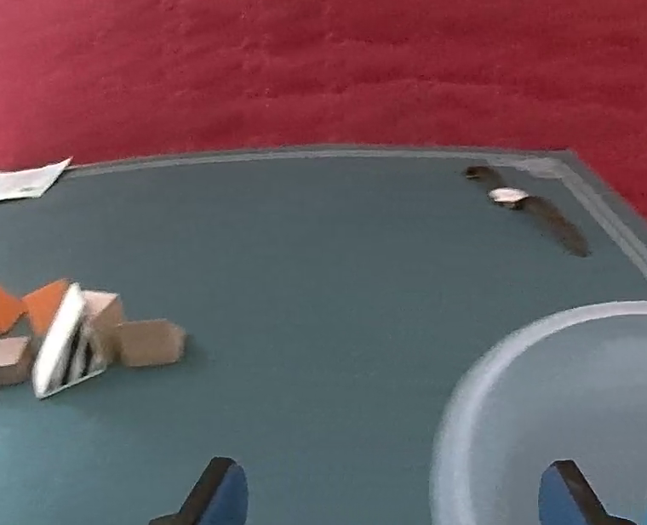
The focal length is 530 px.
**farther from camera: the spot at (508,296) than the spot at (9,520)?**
yep

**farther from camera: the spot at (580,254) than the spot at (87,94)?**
nope

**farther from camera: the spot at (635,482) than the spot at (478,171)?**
nope

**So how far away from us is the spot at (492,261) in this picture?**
About 34.4 cm from the camera.

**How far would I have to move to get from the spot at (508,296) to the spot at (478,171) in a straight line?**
They're about 20.9 cm apart.

